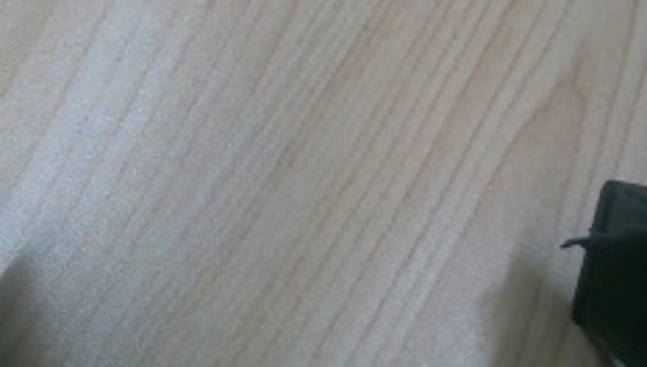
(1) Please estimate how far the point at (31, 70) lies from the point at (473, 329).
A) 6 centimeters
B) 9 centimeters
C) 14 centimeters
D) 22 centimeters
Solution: B
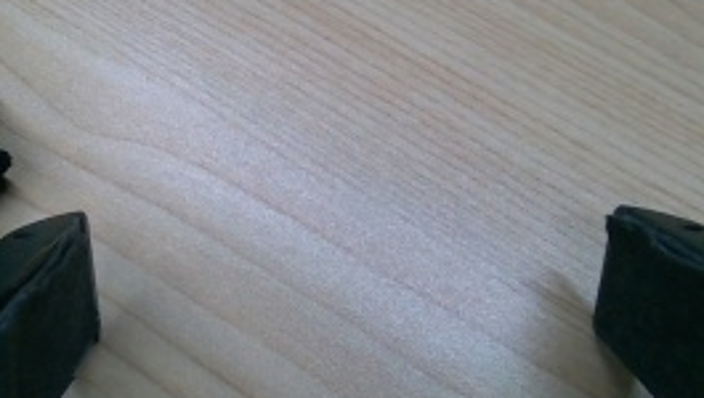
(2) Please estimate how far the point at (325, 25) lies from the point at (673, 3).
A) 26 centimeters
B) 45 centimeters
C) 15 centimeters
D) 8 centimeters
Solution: D
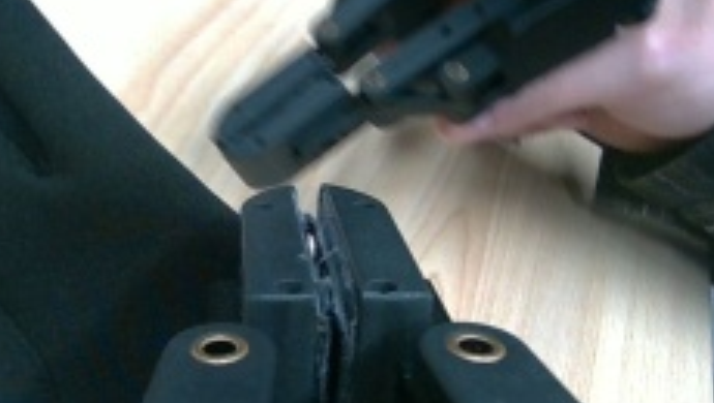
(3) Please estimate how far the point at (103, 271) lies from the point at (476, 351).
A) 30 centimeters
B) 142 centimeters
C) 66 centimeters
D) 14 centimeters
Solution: D
